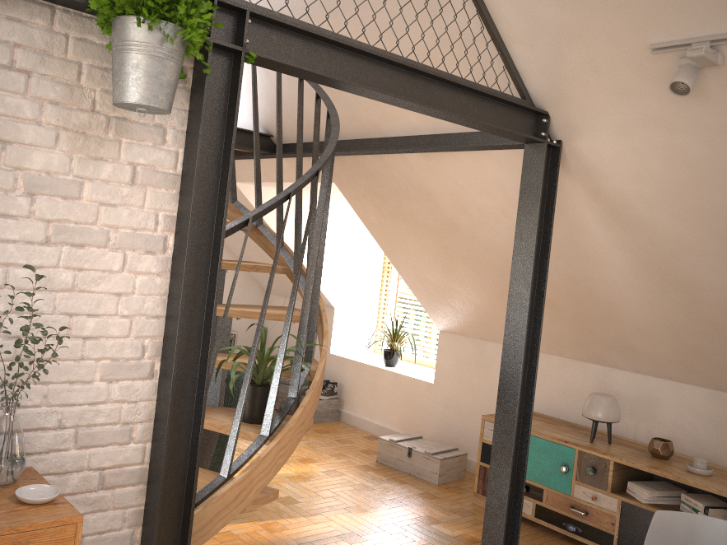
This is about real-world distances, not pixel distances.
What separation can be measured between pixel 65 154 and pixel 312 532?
300 centimetres

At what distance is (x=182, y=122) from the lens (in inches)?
96.3

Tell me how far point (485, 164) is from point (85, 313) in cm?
262

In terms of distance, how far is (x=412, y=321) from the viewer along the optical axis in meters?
7.44

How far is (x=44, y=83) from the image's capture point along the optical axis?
2146 mm

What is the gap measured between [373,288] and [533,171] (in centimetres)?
424

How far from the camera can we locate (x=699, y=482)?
13.5ft

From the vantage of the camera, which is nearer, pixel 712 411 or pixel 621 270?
pixel 621 270

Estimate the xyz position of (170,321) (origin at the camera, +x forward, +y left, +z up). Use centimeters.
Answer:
(246, 65, -16)

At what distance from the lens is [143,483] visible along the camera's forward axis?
2494 millimetres

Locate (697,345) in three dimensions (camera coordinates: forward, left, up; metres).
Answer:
(4.39, -1.99, -0.43)

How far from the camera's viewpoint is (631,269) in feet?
13.8

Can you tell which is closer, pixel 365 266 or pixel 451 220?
pixel 451 220

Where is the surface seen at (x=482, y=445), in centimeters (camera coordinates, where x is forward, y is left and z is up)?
(525, -84, -123)

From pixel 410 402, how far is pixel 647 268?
9.86ft

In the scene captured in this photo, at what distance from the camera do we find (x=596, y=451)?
15.0ft

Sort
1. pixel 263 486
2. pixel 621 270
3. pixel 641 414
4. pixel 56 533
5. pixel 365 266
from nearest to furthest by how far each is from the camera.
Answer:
pixel 56 533
pixel 263 486
pixel 621 270
pixel 641 414
pixel 365 266

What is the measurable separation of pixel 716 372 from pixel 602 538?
48.2 inches

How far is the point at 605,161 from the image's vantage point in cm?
366

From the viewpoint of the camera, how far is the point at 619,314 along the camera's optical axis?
15.2 ft

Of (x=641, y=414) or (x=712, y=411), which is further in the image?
(x=641, y=414)

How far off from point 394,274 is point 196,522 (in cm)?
511

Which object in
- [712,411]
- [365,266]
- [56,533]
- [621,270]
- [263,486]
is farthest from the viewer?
[365,266]
